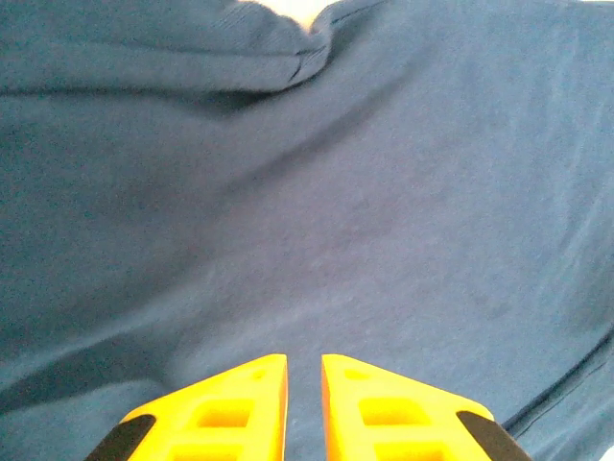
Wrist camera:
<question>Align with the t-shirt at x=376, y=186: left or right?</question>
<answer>From what I can see, right.</answer>
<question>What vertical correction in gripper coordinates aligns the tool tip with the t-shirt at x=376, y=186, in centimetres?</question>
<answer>Move 2.6 cm up.</answer>
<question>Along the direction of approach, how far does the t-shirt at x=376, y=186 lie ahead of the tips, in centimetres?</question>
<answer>Still 6.6 cm.</answer>
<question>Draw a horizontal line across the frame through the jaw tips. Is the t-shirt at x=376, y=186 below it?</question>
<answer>No.</answer>
